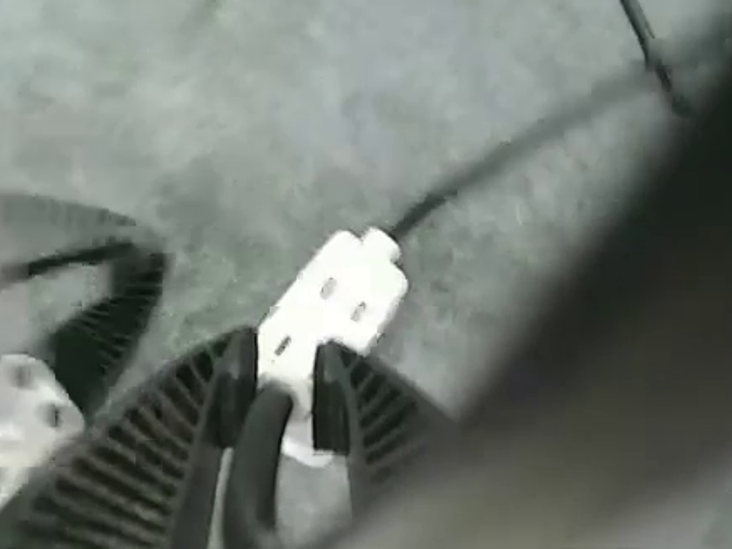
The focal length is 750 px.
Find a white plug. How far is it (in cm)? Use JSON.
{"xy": [344, 297], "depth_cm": 23.2}
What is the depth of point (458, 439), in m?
0.096
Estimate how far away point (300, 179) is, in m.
0.255
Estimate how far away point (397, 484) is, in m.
0.092
